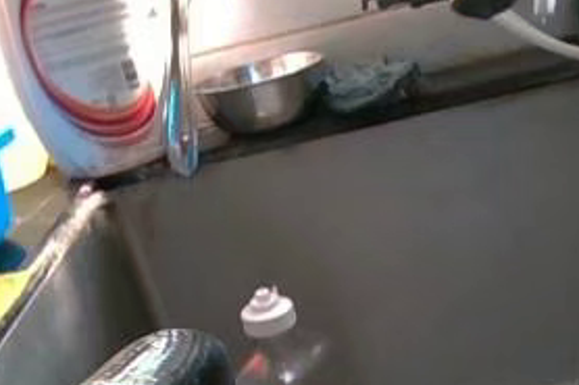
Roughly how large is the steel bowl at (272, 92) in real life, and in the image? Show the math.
True size ≈ 7.0 cm
Endpoints: (206, 111), (318, 80)
Size in pixels = √((318 - 206)² + (111 - 80)²) = 116 px
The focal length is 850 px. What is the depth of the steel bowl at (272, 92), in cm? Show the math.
Distance = focal length × true size / size in pixels = 850 × 7.0 / 116 = 51.3 cm
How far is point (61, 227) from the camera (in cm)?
43.9
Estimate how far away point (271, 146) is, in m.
0.511
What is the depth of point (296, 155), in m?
0.513
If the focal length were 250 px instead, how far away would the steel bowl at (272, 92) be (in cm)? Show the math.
Distance = focal length × true size / size in pixels = 250 × 7.0 / 116 = 15.1 cm
